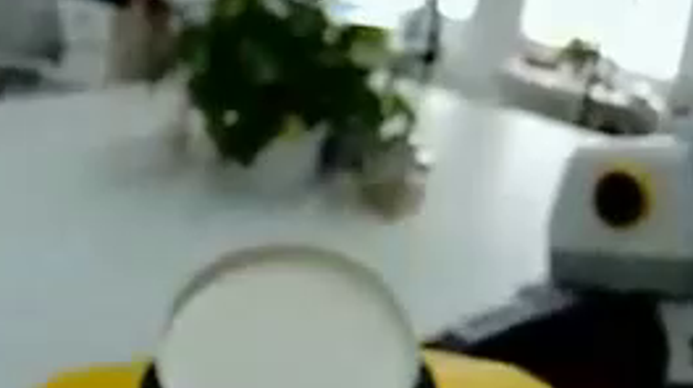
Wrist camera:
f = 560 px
Q1. If a sensor reports each object's distance from the lens in meters, which reading would be lower, the paper cup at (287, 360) or the potted plant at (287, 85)?
A1. the paper cup

Q2. Lit by the same flash from equal distance, which of the paper cup or the potted plant would block less of the light?
A2. the paper cup

Q3. Suppose the length of the paper cup minus the length of the potted plant came out below zero. Must something have gone wrong?
A3. no

